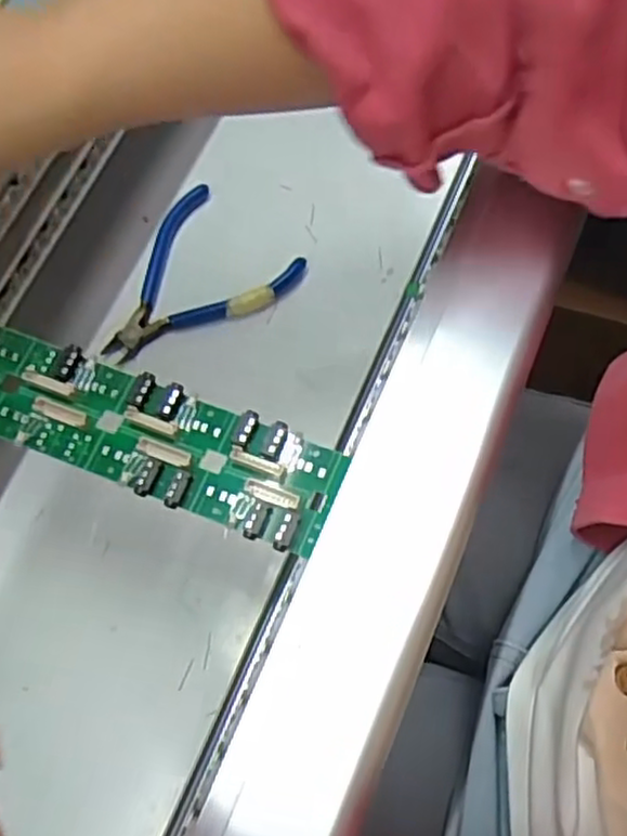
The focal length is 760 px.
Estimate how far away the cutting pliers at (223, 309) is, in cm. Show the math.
Edges: (101, 355), (307, 261)
Real size across the view ≈ 12.6 cm
Apparent size = √((307 − 101)² + (355 − 261)²) = 226 px
Distance from the camera = focal length × real size ÷ apparent size = 760 × 12.6 ÷ 226 = 42.4 cm
